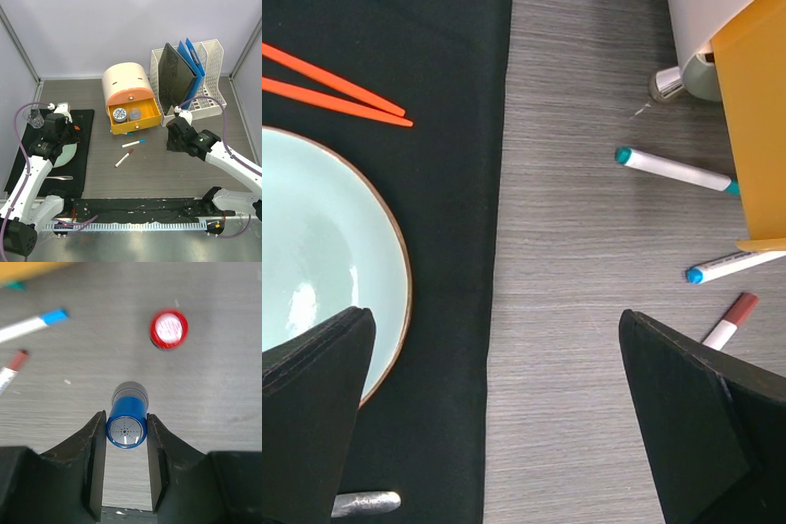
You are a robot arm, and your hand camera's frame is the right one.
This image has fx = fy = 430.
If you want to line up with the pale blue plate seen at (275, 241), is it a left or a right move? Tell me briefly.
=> Hmm, left.
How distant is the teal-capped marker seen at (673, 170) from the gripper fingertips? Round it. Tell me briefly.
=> Looks like 24 centimetres.
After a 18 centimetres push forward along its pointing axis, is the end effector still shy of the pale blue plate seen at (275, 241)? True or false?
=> false
